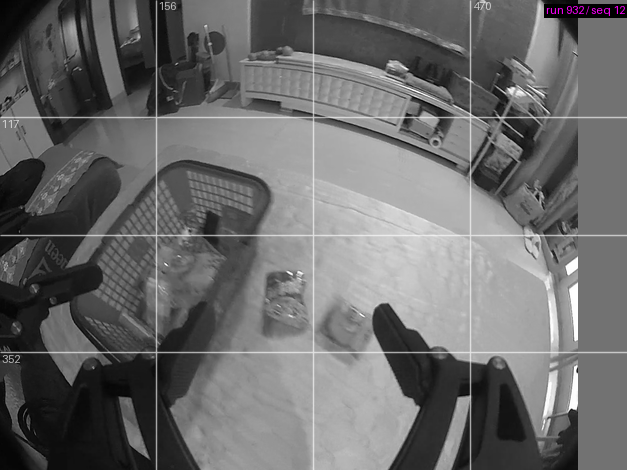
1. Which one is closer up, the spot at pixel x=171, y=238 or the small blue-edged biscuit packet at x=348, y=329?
The small blue-edged biscuit packet at x=348, y=329
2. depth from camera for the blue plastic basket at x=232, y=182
28.0 cm
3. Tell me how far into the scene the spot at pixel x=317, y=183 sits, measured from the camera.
45.4 cm
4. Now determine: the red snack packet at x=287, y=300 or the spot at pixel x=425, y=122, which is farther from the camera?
The spot at pixel x=425, y=122
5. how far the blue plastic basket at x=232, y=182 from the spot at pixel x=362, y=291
23.9 cm
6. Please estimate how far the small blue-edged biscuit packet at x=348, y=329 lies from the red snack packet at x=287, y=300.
9.0 cm
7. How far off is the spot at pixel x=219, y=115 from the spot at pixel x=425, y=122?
133.9 cm
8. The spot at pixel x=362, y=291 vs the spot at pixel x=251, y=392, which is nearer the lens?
The spot at pixel x=251, y=392
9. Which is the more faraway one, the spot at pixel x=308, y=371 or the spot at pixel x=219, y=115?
The spot at pixel x=219, y=115
